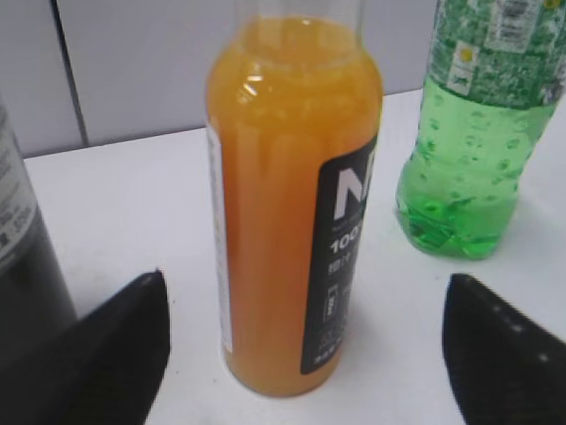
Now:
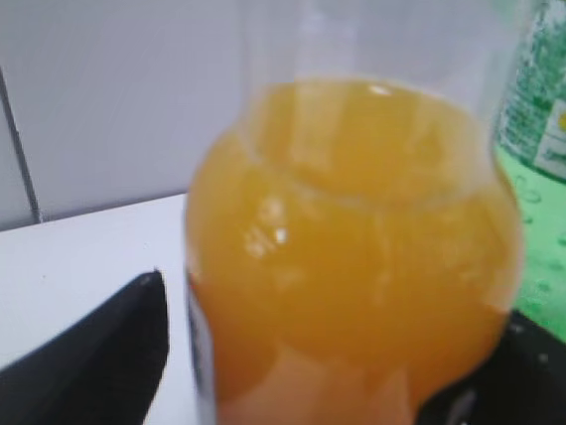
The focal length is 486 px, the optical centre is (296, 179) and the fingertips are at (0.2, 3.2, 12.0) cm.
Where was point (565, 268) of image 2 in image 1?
[472, 163]
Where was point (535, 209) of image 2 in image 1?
[448, 119]
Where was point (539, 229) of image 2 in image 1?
[452, 134]
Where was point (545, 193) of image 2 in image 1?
[454, 106]
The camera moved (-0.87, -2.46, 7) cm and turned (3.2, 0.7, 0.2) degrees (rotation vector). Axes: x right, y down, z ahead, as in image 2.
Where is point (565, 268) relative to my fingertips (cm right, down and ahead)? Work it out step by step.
Match in image 1: (472, 163)
Lens distortion: small
With the camera's turn undone = (472, 163) rotated by (-3.2, -0.7, -0.2) degrees = (465, 190)
Disparity in x = 465 - 565 = -100 px
Pixels from centre = 465 - 296 = 169 px
Depth = (focal length * move right - pixels from centre * move ahead) / disparity = (486 * (-0.87) - 169 * 7) / (-100) = (-422.82 - 1183) / (-100) = -1605.82 / (-100) = 16.1 cm
Right of the camera ~ 8.8 cm
Down from the camera ~ 2.9 cm
From the fingertips = (right, down, depth) - fingertips = (8.8, 2.9, 16.1) - (0.2, 3.2, 12.0) = (8.6, -0.3, 4.1) cm
Between the fingers? no
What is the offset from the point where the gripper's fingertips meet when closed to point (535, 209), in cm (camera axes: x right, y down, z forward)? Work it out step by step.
Match in image 1: (448, 119)
Lens distortion: small
With the camera's turn undone = (448, 119) rotated by (-3.2, -0.7, -0.2) degrees = (441, 146)
Disparity in x = 441 - 535 = -94 px
Pixels from centre = 441 - 296 = 145 px
Depth = (focal length * move right - pixels from centre * move ahead) / disparity = (486 * (-0.87) - 145 * 7) / (-94) = (-422.82 - 1015) / (-94) = -1437.82 / (-94) = 15.3 cm
Right of the camera = (x - centre x) * depth / focal length = (535 - 296) * 15.3 / 486 = 7.5 cm
Down from the camera = (y - centre y) * depth / focal length = (209 - 179) * 15.3 / 486 = 0.9 cm
From the fingertips = (right, down, depth) - fingertips = (7.5, 0.9, 15.3) - (0.2, 3.2, 12.0) = (7.3, -2.3, 3.3) cm
Between the fingers? no
